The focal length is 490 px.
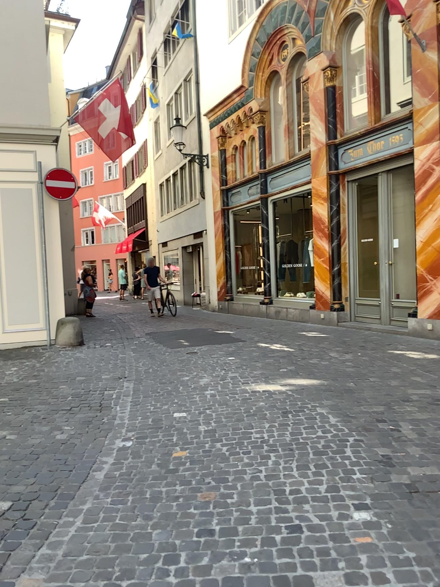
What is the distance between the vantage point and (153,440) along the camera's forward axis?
372 centimetres

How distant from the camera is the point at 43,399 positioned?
4.93 metres

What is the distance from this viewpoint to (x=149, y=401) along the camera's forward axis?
186 inches

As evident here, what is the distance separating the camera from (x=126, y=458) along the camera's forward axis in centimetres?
340

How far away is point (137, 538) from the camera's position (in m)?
2.40

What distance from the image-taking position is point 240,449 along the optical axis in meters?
3.44

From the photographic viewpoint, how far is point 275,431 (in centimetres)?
377

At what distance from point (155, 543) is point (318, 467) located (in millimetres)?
1179

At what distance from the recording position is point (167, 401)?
4.71 m

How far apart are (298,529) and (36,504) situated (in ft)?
4.95

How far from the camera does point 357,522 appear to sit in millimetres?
2420

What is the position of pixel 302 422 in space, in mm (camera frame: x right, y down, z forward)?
(657, 1048, 3930)

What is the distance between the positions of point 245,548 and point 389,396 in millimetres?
2668

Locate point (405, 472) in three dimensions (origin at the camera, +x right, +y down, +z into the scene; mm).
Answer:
(1119, 1094, 2955)

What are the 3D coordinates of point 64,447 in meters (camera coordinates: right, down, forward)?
(-1.17, 1.16, 3.65)
